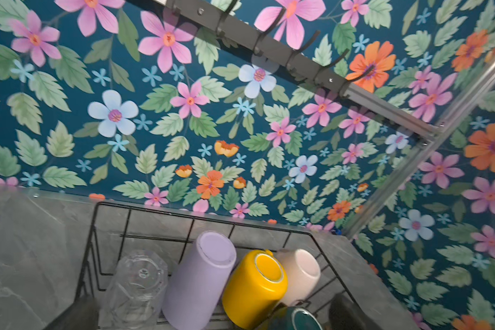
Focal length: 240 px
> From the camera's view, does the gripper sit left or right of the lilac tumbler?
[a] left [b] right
[b] right
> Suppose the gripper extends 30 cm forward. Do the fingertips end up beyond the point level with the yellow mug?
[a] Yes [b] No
[a] Yes
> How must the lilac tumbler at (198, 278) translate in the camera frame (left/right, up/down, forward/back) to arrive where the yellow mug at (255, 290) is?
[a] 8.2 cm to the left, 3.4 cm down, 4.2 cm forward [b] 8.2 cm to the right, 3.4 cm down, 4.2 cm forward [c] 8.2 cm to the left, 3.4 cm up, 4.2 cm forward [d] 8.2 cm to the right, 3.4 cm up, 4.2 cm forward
[b] 8.2 cm to the right, 3.4 cm down, 4.2 cm forward
